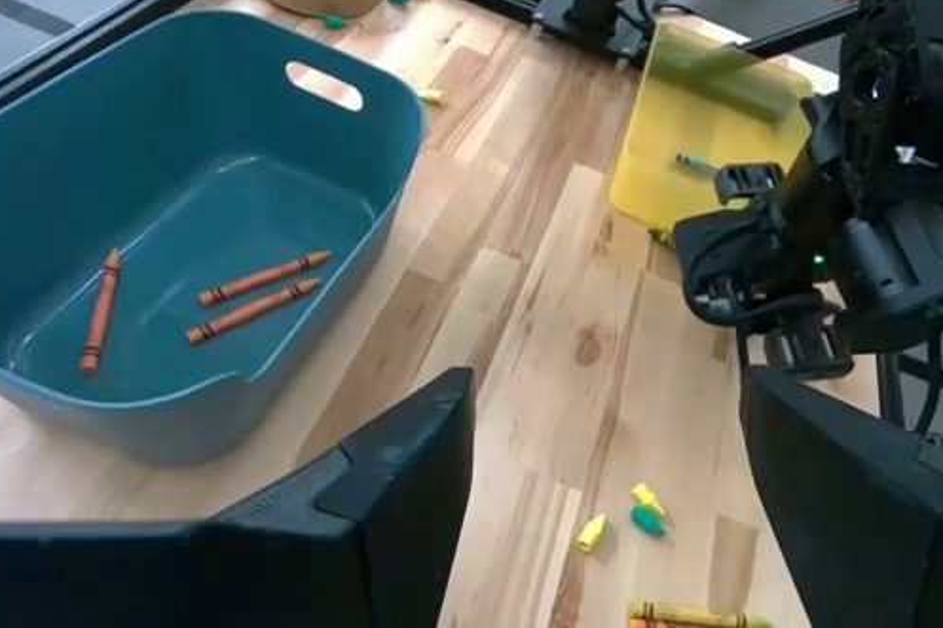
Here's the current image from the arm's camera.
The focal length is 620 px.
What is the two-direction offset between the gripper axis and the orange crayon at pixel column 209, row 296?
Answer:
To center the orange crayon at pixel column 209, row 296 on the tool axis, the gripper moves 247 mm left and 89 mm down.
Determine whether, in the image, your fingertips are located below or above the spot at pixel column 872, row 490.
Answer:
In the image, the fingertips are above the spot at pixel column 872, row 490.
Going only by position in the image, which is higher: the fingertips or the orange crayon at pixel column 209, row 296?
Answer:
The orange crayon at pixel column 209, row 296 is higher in the image.
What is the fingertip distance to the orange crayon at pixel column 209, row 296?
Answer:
Around 391 mm to the orange crayon at pixel column 209, row 296.
